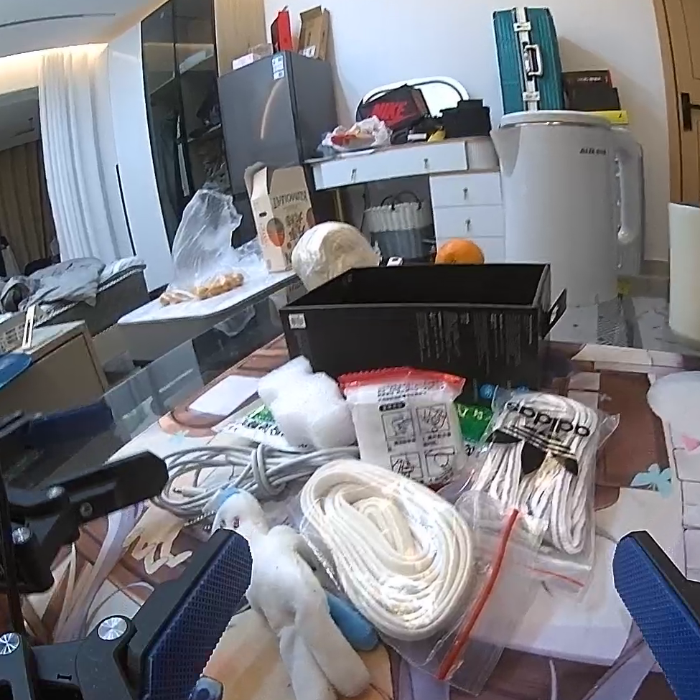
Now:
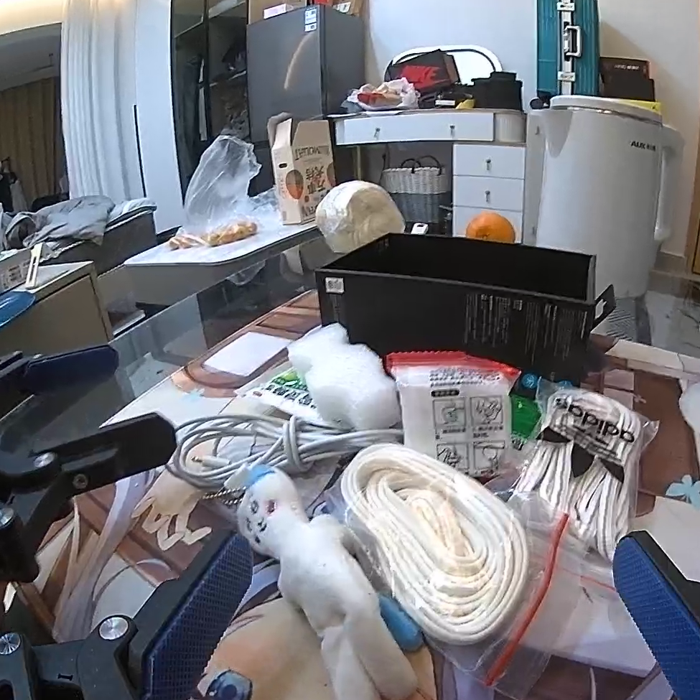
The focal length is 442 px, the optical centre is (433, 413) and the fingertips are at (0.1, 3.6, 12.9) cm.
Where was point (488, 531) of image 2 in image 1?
[434, 531]
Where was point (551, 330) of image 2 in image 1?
[500, 339]
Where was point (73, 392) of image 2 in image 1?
[72, 445]
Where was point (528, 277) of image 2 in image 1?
[480, 292]
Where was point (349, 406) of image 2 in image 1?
[308, 429]
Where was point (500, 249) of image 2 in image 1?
[455, 270]
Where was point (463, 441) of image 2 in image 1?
[414, 450]
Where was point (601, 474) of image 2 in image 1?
[554, 470]
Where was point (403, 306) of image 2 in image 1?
[359, 333]
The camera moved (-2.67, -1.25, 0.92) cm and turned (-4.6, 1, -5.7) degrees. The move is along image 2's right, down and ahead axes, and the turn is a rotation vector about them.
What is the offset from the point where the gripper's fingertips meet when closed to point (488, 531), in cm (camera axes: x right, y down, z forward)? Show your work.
In image 1: (434, 531)
Lens distortion: small
With the camera's turn undone = (434, 531) rotated by (4.6, -1, 5.7) degrees = (417, 493)
Disparity in x = 417 - 488 = -71 px
Pixels from centre = 417 - 433 = -16 px
Depth = (focal length · move right - pixels from centre · move ahead) / disparity = (442 · (-2.67) - (-16) · 0.92) / (-71) = (-1180.14 - (-14.72)) / (-71) = -1165.42 / (-71) = 16.4 cm
Right of the camera ≈ 2.1 cm
Down from the camera ≈ 4.6 cm
Offset = (right, down, depth) - fingertips = (2.1, 4.6, 16.4) - (0.1, 3.6, 12.9) = (2.0, 1.0, 3.5) cm
Would closing now pinch that exact spot? no
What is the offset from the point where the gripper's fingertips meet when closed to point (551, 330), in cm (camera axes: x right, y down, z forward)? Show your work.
In image 1: (500, 339)
Lens distortion: small
With the camera's turn undone = (500, 339) rotated by (4.6, -1, 5.7) degrees = (502, 309)
Disparity in x = 502 - 551 = -49 px
Pixels from centre = 502 - 433 = 69 px
Depth = (focal length · move right - pixels from centre · move ahead) / disparity = (442 · (-2.67) - 69 · 0.92) / (-49) = (-1180.14 - 63.48) / (-49) = -1243.62 / (-49) = 25.4 cm
Right of the camera ≈ 7.0 cm
Down from the camera ≈ -4.9 cm
Offset = (right, down, depth) - fingertips = (7.0, -4.9, 25.4) - (0.1, 3.6, 12.9) = (6.9, -8.5, 12.5) cm
Would closing now pinch that exact spot? no
